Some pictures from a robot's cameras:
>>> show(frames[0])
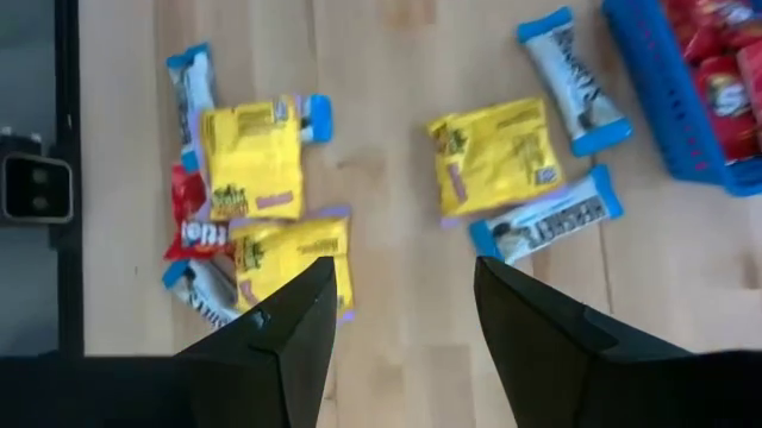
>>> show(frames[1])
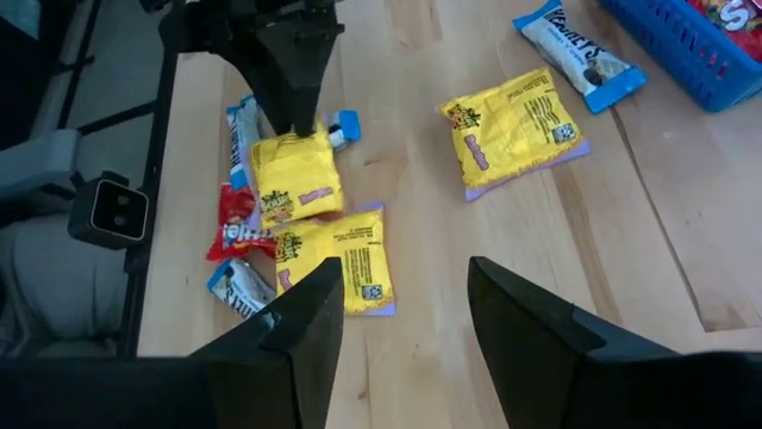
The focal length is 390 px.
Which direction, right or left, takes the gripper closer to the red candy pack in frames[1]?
left
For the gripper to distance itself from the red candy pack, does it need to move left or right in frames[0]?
left
